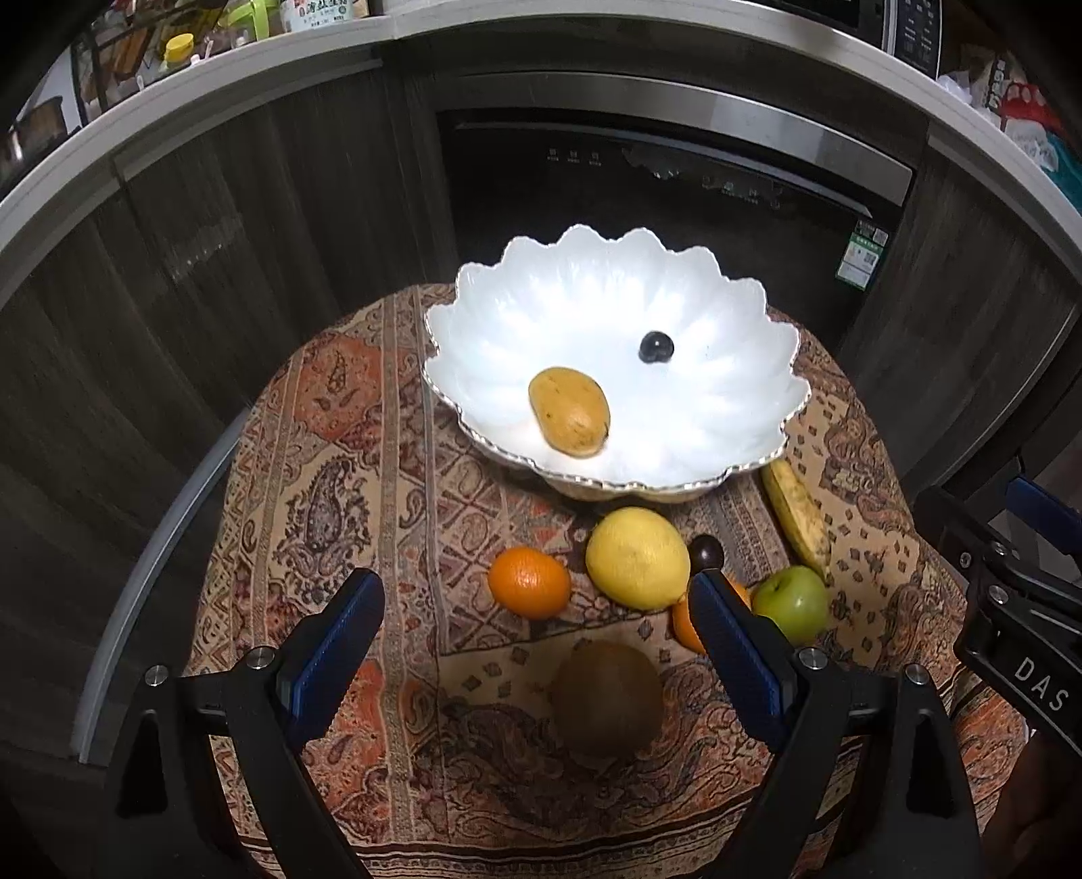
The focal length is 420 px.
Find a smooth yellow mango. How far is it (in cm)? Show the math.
Location: (569, 418)
Opposite edges: (538, 424), (606, 398)
Size in the image = √((606 - 538)² + (424 - 398)²) = 73 px
Real size ≈ 4.9 cm
Distance from the camera = focal length · real size / size in the image = 420 · 4.9 / 73 = 28.2 cm
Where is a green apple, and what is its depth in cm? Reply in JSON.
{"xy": [794, 603], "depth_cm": 19.3}
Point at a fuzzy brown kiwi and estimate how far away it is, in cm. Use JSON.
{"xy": [606, 699], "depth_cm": 17.1}
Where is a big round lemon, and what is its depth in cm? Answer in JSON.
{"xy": [638, 558], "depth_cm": 20.7}
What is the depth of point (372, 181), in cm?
43.9
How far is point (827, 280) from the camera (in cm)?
37.9
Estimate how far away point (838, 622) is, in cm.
21.5
